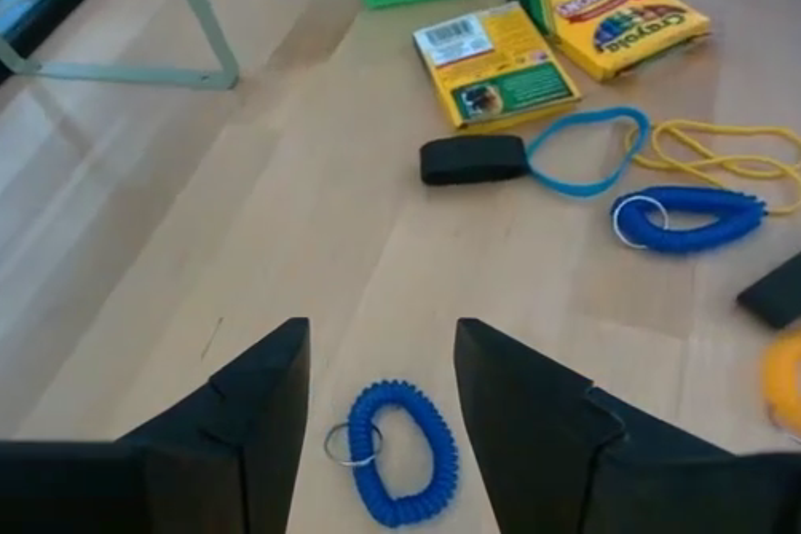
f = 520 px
Would a gripper entering from the right border of the photo reach the thin blue coil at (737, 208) sooner than one entering from the left border? Return JSON.
Answer: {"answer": "yes"}
In the camera's view, would moving the gripper a little to the right bring it sideways nearer to the thin blue coil? Return JSON.
Answer: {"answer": "yes"}
